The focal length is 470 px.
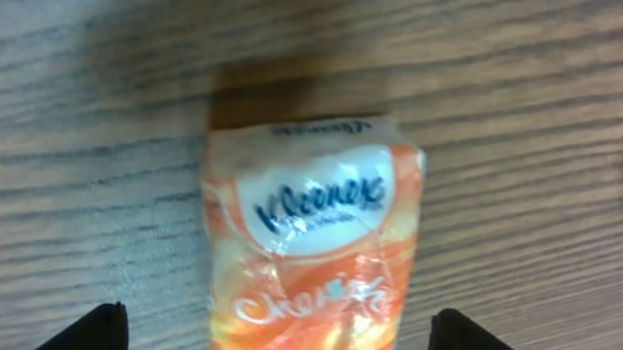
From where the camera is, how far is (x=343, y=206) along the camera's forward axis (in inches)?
4.12

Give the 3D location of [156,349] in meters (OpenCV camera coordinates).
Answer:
(-0.053, 0.060, 0.158)

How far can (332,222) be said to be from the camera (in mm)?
105

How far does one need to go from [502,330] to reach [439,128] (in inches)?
3.92

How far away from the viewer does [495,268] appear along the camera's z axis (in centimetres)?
17.2

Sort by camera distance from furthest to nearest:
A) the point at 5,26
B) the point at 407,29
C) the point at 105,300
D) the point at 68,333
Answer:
the point at 105,300 > the point at 407,29 > the point at 5,26 > the point at 68,333

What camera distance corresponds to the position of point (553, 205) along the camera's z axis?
162mm

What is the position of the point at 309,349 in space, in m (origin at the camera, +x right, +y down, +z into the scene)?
(-0.001, 0.045, 0.121)

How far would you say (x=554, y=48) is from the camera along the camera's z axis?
0.133m

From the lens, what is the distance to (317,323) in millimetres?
118

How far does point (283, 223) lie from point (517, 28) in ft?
0.271

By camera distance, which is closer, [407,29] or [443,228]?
[407,29]

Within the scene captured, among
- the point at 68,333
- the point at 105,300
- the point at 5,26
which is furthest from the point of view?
the point at 105,300

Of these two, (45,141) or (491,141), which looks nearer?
(45,141)

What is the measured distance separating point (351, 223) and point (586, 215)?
0.346ft

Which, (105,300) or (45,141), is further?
(105,300)

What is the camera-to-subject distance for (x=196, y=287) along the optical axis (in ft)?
0.485

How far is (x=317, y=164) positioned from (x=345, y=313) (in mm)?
41

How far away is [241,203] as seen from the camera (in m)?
0.101

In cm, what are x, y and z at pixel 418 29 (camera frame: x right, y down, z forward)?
(2.8, -3.8, 12.1)

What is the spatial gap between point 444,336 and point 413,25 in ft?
0.246

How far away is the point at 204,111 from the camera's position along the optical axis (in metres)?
0.119

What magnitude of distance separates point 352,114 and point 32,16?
0.268 ft
